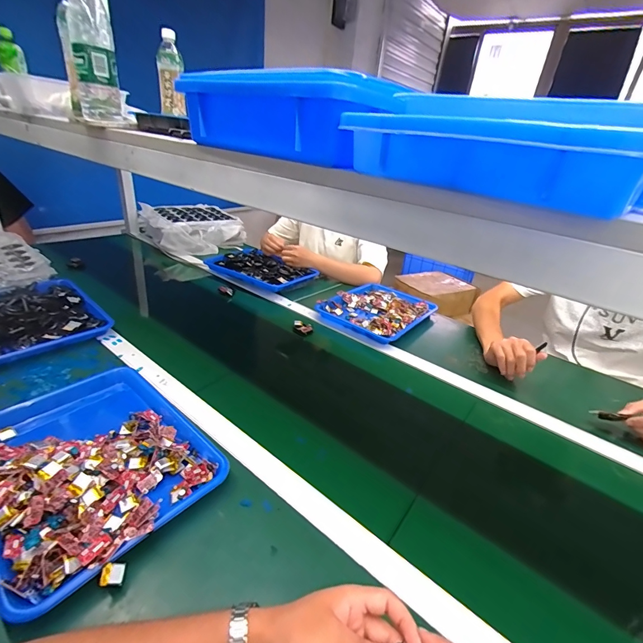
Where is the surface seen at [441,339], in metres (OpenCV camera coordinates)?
(0.321, 0.048, 0.934)

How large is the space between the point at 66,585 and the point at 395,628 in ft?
1.048

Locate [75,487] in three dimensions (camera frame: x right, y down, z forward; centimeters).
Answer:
(-29.4, 19.8, 41.9)

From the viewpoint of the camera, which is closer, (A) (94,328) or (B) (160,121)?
(B) (160,121)

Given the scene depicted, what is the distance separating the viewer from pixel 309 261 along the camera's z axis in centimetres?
115.4

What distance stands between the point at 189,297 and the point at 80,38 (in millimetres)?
1244

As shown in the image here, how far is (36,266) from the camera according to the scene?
0.916 m

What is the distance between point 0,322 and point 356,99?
0.828 meters

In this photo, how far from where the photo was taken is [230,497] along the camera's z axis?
45.9 cm

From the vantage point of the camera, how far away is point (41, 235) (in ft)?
5.362

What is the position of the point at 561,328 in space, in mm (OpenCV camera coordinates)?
(655, 19, 958)

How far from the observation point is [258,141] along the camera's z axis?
1.414ft

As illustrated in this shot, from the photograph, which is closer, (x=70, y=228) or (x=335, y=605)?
(x=335, y=605)

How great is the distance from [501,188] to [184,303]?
171.1cm

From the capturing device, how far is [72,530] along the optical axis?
1.274 ft

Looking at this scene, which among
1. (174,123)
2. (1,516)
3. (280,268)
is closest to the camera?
(1,516)

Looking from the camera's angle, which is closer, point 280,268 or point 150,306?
point 280,268

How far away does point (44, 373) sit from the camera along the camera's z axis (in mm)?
652

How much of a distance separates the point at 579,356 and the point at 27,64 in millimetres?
1815

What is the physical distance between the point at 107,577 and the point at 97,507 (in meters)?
0.083

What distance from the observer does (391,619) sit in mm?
314

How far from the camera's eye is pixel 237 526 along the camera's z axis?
43.2 centimetres

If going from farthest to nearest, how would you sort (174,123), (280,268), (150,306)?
(150,306)
(280,268)
(174,123)
